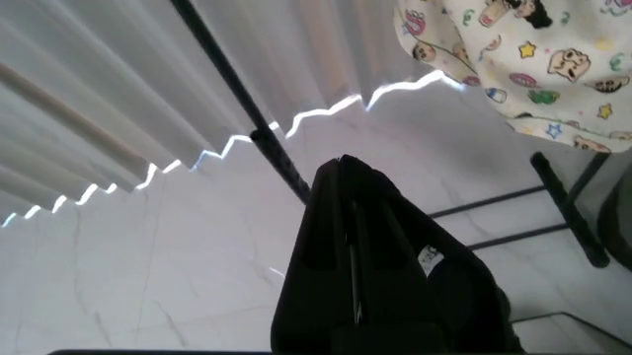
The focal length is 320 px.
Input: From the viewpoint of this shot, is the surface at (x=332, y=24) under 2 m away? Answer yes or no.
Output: yes
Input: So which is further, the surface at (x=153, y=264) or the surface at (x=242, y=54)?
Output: the surface at (x=153, y=264)
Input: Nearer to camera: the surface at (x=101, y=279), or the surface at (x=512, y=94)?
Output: the surface at (x=512, y=94)
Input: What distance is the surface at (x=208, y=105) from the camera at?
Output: about 1.31 m
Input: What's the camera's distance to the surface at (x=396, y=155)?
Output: about 1.28 m
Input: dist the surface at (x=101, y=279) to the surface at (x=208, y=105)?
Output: about 0.90 m
